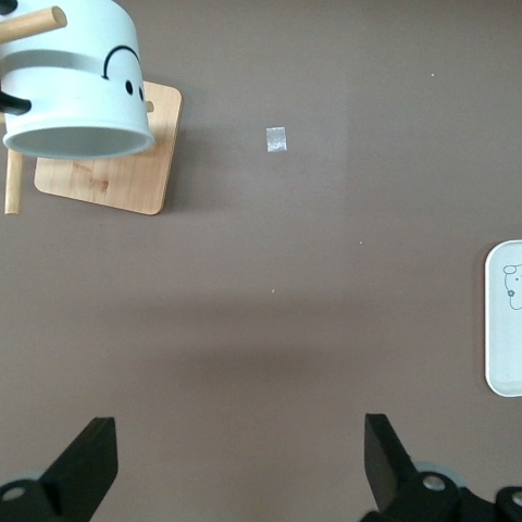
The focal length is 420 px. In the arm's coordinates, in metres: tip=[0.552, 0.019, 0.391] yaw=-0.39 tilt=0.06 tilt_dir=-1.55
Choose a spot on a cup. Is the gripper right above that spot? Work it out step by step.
Cup: at (72, 100)
Spot straight below the gripper: (255, 271)
Gap right in the picture ≈ -0.104 m
Gap up in the picture ≈ 0.151 m
Picture right, in the arm's axes = (cos(yaw), sin(yaw)) = (cos(-0.39), sin(-0.39)) = (0.925, -0.380)
Picture up, in the arm's axes = (-sin(yaw), cos(yaw)) = (0.380, 0.925)
Move = gap right × picture right + gap up × picture up = -0.104 × (0.925, -0.380) + 0.151 × (0.380, 0.925) = (-0.039, 0.179) m
Target = tip + move = (0.552, 0.019) + (-0.039, 0.179) = (0.513, 0.198) m
Length of the move = √((-0.039)² + 0.179²) = 0.183 m
Lined up (within 0.02 m)? 0.183 ≥ 0.02, so no
